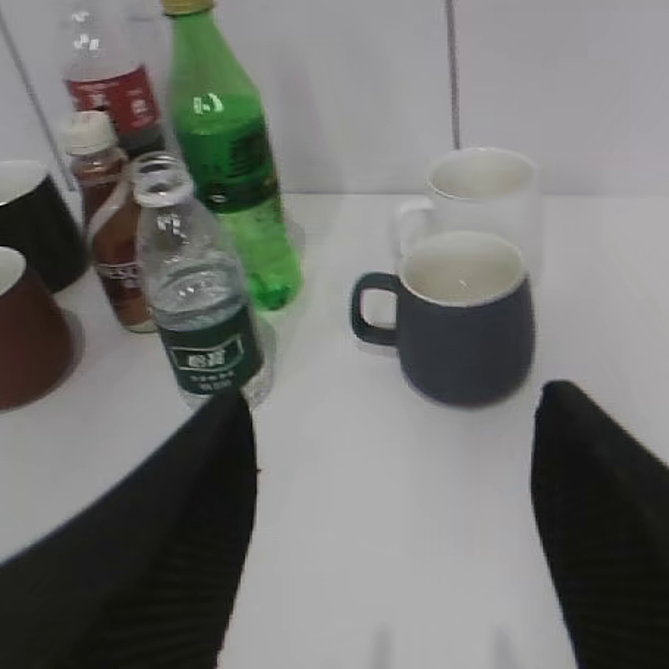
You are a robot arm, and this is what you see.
The cup at (464, 332), left of the hand or right of it? Use a full sentence. Compared with the jaws, the cup at (464, 332) is off to the right.
How far in front of the end effector tip, along its axis, is the cup at (464, 332)? Use a full sentence. The fingertips would come level with the cup at (464, 332) after a forward move of 9.8 inches.
